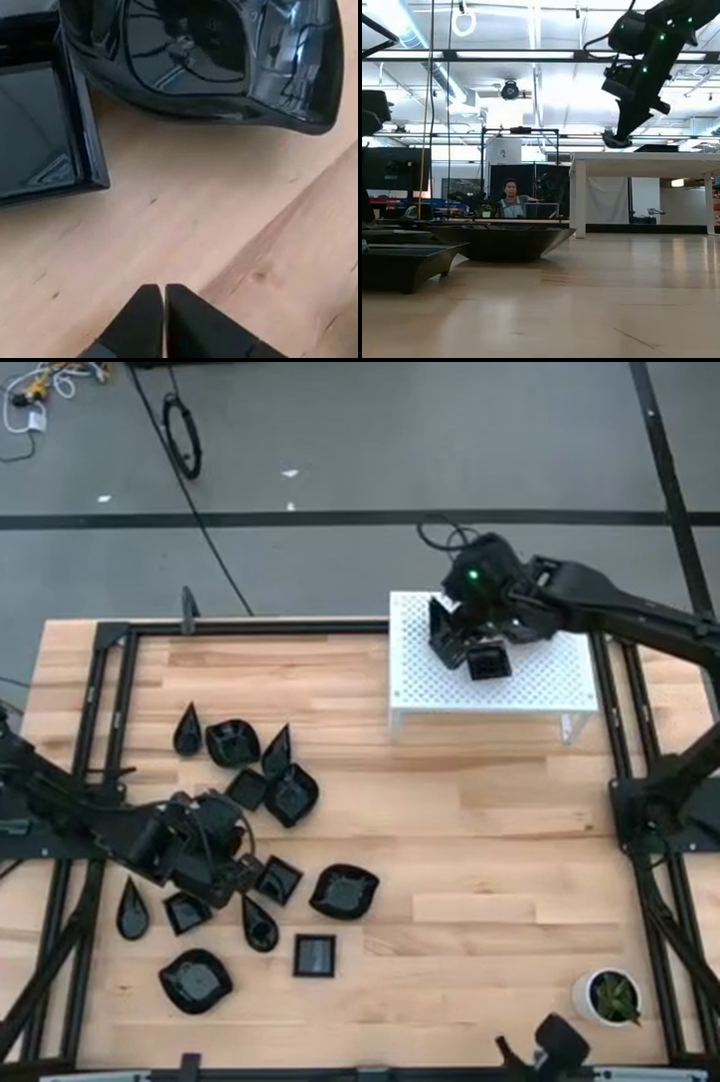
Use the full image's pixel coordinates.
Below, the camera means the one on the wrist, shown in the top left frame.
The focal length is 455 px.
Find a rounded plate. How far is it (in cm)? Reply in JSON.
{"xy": [205, 43], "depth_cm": 15.6}
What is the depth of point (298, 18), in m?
0.14
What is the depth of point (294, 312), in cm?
13.5
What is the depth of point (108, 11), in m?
0.15
